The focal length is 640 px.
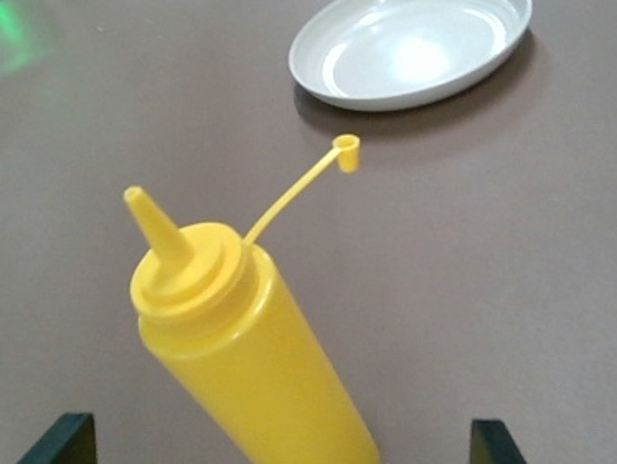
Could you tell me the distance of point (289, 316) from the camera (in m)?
0.206

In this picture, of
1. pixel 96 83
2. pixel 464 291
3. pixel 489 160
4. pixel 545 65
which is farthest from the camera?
pixel 96 83

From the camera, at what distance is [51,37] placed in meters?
0.831

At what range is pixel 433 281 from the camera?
0.355m

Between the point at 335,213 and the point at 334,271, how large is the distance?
50mm

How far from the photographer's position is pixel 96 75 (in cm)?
69.9

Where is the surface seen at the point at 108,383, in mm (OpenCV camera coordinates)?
(-117, 89, 382)

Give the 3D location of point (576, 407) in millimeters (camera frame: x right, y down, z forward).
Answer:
(119, 77, 282)

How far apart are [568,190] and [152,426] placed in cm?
26.9

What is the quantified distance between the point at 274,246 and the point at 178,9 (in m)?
0.459

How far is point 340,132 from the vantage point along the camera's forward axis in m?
0.479

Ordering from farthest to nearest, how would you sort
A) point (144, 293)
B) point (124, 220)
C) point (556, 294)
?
point (124, 220)
point (556, 294)
point (144, 293)

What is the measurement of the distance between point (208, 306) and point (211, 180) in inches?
12.29

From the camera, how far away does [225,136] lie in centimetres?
52.7

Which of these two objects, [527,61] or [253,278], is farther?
[527,61]

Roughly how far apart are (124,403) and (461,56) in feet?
1.125

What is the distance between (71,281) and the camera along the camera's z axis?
460 millimetres

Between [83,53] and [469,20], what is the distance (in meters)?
0.466

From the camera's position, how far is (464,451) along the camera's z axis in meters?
0.284

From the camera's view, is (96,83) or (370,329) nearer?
(370,329)

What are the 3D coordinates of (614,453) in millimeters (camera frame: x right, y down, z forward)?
(127, 91, 263)

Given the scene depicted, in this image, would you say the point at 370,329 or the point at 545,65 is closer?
the point at 370,329

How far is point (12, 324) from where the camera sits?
449 mm
